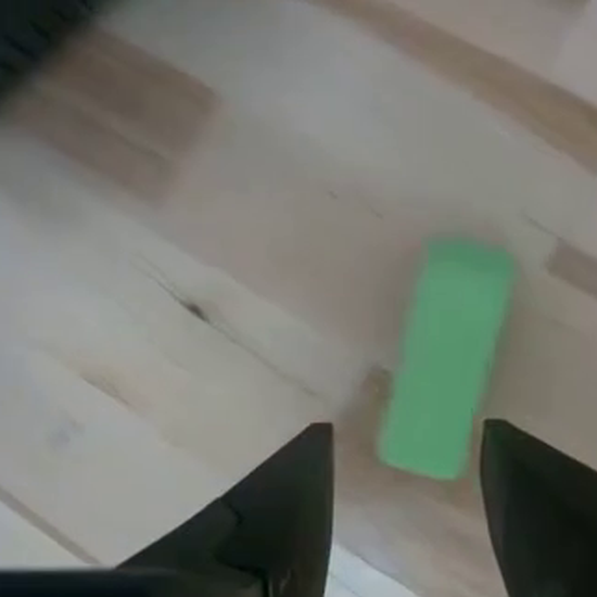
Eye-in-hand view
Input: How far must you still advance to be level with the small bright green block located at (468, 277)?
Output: approximately 49 millimetres
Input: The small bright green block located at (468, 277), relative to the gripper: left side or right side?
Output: right
